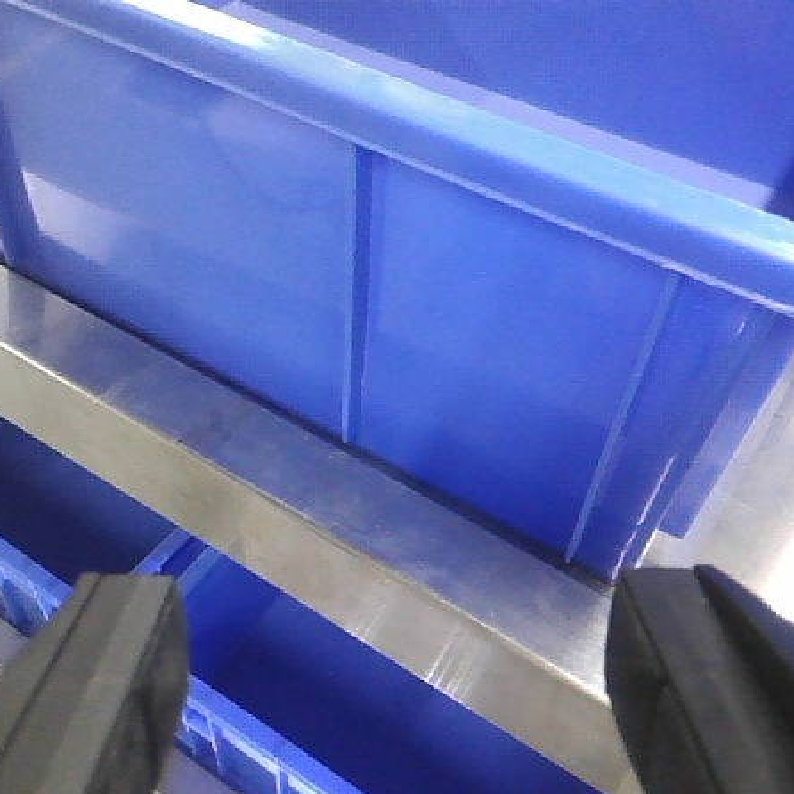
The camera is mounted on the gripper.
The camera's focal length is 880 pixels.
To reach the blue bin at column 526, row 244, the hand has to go right.
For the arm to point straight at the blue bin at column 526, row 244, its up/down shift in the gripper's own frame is 2 centimeters up.
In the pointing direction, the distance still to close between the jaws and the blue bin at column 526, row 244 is 16 centimeters.
